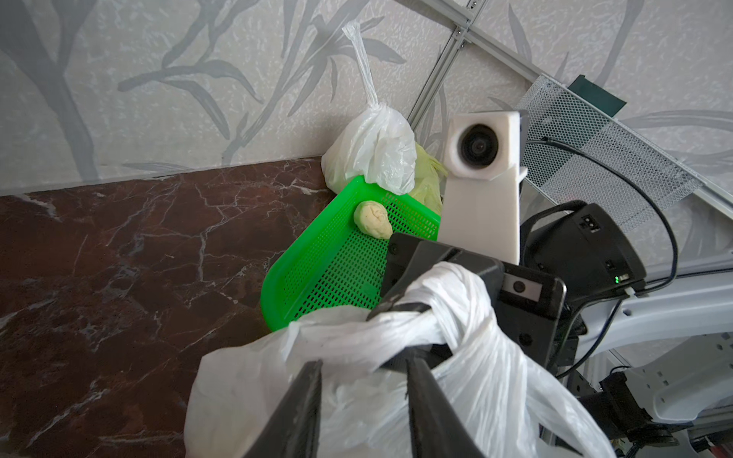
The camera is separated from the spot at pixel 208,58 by 0.405 meters.
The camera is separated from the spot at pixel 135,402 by 0.263 meters.
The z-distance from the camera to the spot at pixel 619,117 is 0.579 meters.
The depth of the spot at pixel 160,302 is 0.327 meters.
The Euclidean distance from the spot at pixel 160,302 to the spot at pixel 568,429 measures 0.409 meters.
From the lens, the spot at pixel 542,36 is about 0.633 meters away.
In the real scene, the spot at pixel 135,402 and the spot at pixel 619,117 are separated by 0.957 meters, point to point.
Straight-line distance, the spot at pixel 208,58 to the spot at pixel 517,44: 0.723 meters.
